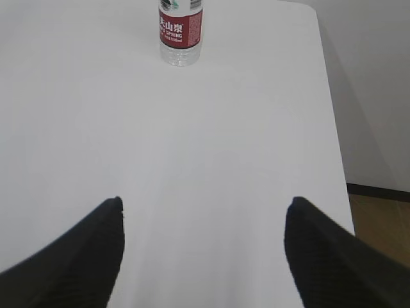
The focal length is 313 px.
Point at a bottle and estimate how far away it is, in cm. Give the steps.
Position in the image: (180, 33)
Edges: (159, 33), (201, 33)
Size in pixels = 201 − 159 = 42 px
Real size ≈ 6.2 cm
Distance from the camera = focal length × real size ÷ size in pixels = 313 × 6.2 ÷ 42 = 46.2 cm
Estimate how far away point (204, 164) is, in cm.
38.2
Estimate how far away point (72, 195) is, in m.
0.343
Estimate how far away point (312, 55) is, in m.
0.538
